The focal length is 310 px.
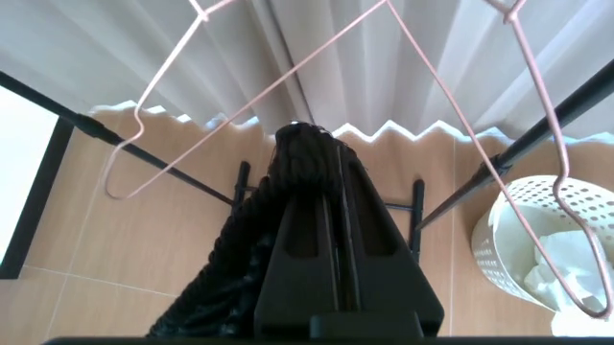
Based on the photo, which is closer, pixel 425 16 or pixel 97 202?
pixel 425 16

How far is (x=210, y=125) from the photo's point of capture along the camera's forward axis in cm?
153.0

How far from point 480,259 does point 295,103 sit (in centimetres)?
83.1

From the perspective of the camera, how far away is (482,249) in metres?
1.003

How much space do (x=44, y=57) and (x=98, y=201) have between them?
0.679 meters

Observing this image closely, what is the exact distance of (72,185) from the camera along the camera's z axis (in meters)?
1.585

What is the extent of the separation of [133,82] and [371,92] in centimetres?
99.2

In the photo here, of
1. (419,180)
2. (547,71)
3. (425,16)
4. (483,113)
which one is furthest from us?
(419,180)

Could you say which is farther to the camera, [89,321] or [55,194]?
[55,194]

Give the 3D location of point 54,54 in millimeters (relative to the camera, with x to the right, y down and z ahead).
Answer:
(-922, -437, 1133)

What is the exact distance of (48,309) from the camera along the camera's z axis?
4.573 feet

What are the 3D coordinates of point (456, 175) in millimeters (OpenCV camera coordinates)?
(607, 11, 1257)

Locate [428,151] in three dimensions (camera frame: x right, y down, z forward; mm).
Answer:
(513, -89, 1305)

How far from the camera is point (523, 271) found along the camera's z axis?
3.383 ft

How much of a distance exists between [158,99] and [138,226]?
0.598 m

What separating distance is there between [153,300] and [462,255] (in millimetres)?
1270

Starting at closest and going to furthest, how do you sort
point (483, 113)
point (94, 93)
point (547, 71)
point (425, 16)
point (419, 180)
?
point (425, 16)
point (547, 71)
point (483, 113)
point (419, 180)
point (94, 93)

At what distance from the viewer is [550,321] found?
105.6cm

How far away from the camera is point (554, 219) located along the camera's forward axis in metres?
1.078

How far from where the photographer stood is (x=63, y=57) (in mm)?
1151

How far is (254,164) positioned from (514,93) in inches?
40.29

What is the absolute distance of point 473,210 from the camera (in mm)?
1206

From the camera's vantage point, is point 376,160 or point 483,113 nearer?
point 483,113
